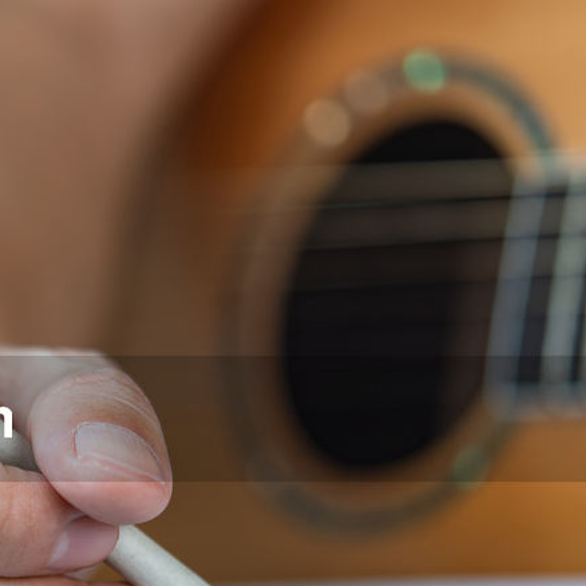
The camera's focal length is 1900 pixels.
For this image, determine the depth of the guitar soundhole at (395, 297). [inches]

about 20.1 in

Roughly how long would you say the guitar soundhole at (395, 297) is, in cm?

about 9.7 cm

